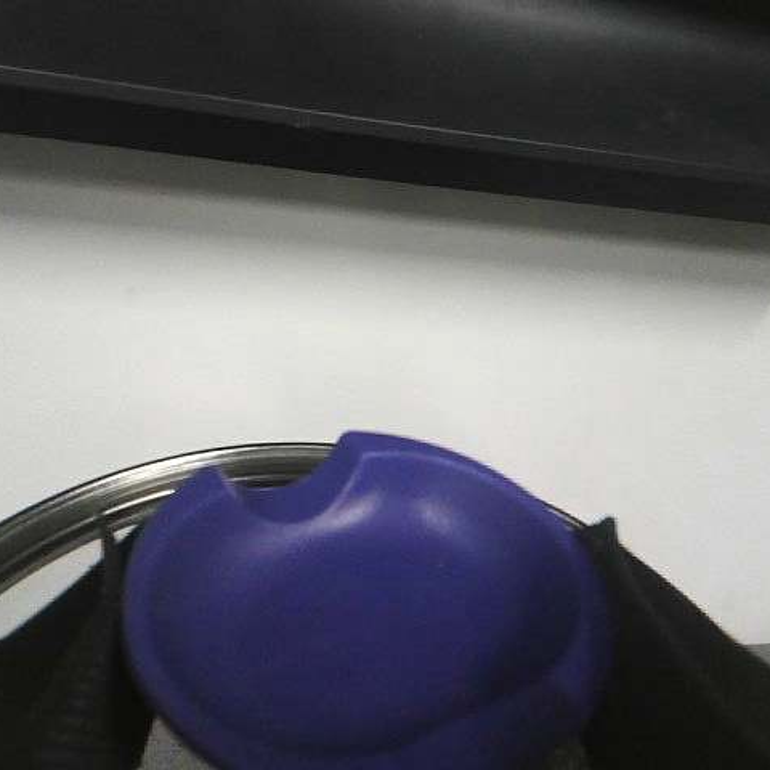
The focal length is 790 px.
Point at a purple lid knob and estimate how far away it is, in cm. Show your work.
Location: (392, 610)
Opposite edges: (124, 601), (605, 601)
Span in the image = 605 - 124 = 481 px
True span ≈ 5.8 cm
Depth = focal length × true span / span in the image = 790 × 5.8 / 481 = 9.5 cm
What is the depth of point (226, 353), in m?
0.39
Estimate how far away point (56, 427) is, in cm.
38.2
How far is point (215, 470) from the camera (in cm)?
10.8
